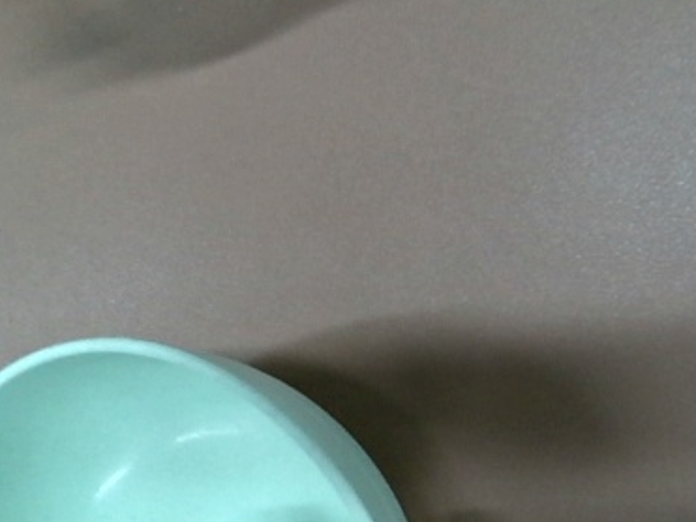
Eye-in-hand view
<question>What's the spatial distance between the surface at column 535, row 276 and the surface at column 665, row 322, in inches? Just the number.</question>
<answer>1.2</answer>
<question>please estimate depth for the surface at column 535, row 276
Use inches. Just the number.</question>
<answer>6.8</answer>
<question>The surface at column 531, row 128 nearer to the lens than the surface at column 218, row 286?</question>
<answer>yes</answer>
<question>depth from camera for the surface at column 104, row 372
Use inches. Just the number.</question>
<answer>7.1</answer>
